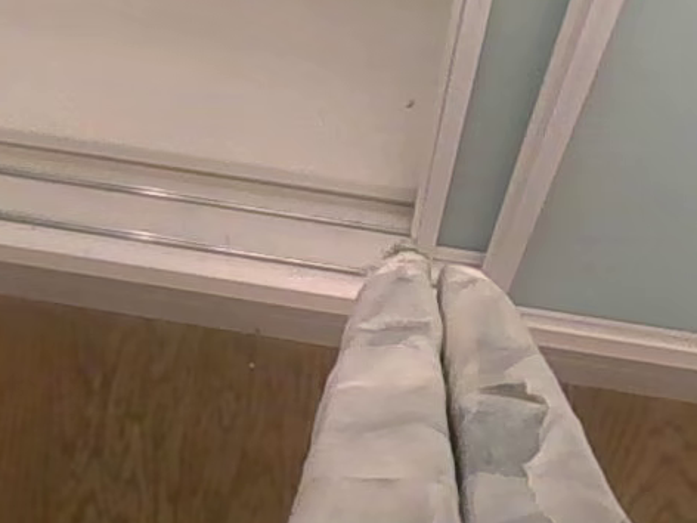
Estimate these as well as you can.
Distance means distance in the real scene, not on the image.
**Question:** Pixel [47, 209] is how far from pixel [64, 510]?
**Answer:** ~230 mm

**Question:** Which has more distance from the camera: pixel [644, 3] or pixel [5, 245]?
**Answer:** pixel [5, 245]

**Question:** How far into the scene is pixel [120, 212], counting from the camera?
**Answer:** ~742 mm

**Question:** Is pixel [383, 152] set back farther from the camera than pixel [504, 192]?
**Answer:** yes

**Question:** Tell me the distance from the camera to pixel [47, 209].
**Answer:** ~740 mm

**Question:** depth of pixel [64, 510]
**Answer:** ~694 mm

